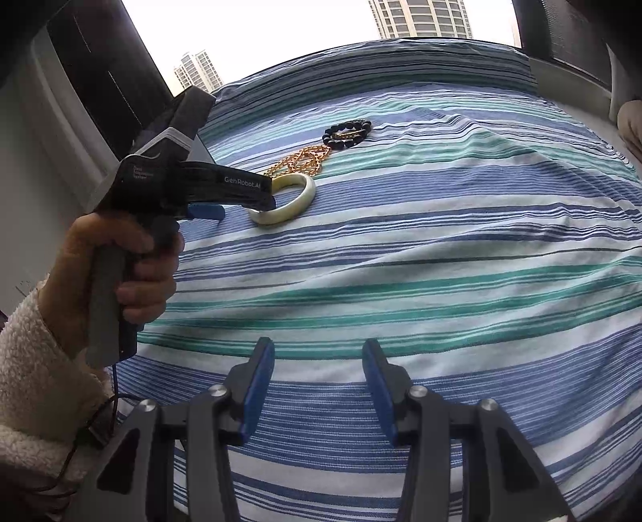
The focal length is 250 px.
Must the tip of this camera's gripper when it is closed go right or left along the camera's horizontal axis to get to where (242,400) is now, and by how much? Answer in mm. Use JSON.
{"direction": "left", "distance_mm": 27}

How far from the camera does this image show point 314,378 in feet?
0.450

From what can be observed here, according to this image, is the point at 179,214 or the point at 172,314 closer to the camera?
the point at 179,214

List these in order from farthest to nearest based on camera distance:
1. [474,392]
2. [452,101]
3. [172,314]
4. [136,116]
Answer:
[136,116] > [452,101] > [172,314] > [474,392]

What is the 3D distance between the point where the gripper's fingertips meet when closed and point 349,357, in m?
0.023

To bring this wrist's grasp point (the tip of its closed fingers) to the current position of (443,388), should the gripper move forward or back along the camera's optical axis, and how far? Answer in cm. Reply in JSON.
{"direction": "back", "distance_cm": 2.0}

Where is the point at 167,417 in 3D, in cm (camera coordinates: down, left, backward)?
(5.0, 5.3, -6.5)

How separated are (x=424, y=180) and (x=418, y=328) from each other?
151 mm

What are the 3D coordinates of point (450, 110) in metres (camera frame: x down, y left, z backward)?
(-0.280, -0.222, -0.300)

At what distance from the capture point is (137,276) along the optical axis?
5.30 inches

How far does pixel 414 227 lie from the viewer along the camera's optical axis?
7.06 inches

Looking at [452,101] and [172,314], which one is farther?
[452,101]

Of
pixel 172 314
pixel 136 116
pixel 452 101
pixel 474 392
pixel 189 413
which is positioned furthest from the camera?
pixel 136 116

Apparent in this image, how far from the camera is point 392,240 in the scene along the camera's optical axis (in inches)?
7.06

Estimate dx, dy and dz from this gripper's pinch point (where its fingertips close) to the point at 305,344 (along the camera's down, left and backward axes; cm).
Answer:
(0.6, 0.9, -2.3)

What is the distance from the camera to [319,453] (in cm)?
10.9

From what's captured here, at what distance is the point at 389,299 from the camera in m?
0.153

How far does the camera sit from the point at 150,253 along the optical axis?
14.3cm

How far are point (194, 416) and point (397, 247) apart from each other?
0.535 feet

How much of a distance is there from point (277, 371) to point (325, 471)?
0.070m

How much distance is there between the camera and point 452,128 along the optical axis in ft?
0.848

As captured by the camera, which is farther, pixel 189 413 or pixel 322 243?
pixel 322 243

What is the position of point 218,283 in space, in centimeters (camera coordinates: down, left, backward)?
(0.6, 9.2, -21.5)

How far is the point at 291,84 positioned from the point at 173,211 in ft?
1.889

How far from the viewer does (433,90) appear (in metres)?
0.376

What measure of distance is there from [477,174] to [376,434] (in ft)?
0.784

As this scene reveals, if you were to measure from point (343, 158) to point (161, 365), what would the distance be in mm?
302
